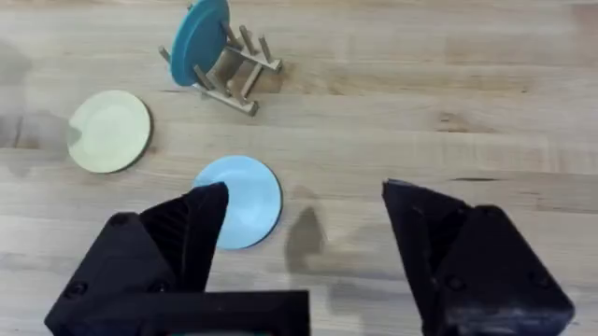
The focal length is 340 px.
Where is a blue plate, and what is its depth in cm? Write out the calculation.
Position in the image: (246, 175)
Opposite edges: (225, 157), (258, 241)
Apparent size = √((258 - 225)² + (241 - 157)²) = 90 px
True size ≈ 11.3 cm
Depth = focal length × true size / apparent size = 340 × 11.3 / 90 = 42.7 cm
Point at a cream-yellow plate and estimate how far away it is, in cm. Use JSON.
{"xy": [110, 120], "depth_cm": 46.5}
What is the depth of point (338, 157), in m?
0.43
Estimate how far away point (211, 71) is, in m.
0.45
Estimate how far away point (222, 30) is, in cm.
41.6
